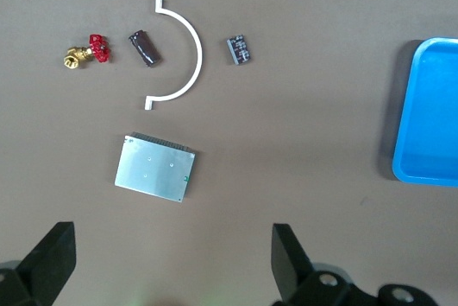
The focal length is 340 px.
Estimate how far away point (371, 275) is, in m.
0.678
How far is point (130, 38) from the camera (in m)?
0.584
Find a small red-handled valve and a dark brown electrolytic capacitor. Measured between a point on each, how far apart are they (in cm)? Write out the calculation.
Small red-handled valve: at (77, 54), depth ≈ 58.3 cm
Dark brown electrolytic capacitor: at (141, 40), depth ≈ 58.4 cm
Difference across the image ≈ 11.5 cm
Depth difference = 58.4 - 58.3 = 0.1 cm
Total distance = sqrt(difference across the image^2 + depth difference^2) = sqrt(11.5^2 + 0.1^2) = 11.5 cm
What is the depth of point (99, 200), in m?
0.661
